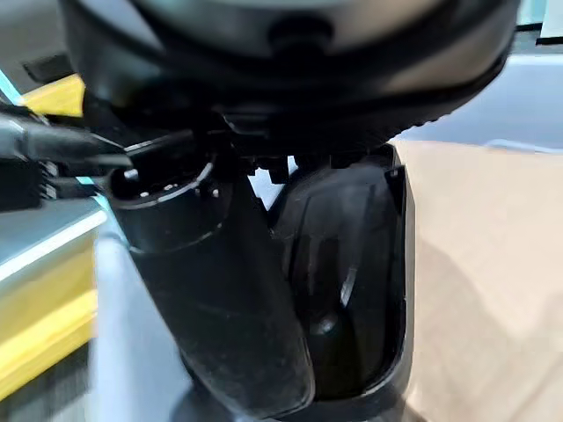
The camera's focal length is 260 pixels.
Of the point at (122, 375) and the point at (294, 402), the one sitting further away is the point at (122, 375).
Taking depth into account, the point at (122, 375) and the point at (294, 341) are 0.120m apart.
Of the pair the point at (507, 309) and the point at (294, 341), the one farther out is the point at (507, 309).
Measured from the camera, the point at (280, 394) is 0.080m away.
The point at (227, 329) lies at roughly 0.065m from the camera.
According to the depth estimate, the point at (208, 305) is 0.061m from the camera.
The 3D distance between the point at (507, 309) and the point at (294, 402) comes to 0.160m.
